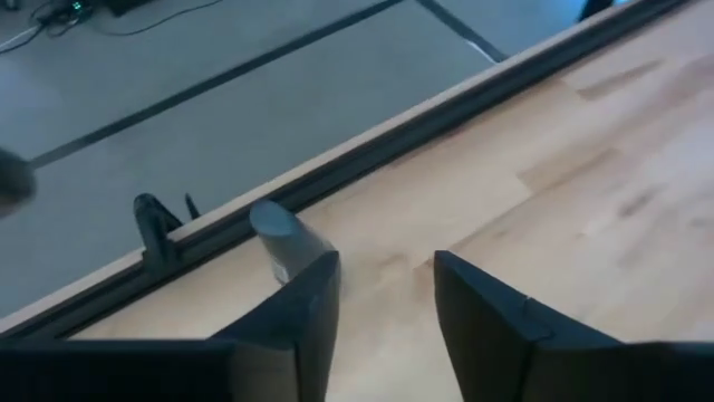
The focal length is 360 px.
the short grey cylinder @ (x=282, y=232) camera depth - 18.1 cm.
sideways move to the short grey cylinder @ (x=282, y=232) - Left by 4.9 cm.
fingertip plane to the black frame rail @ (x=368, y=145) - 22.8 cm.
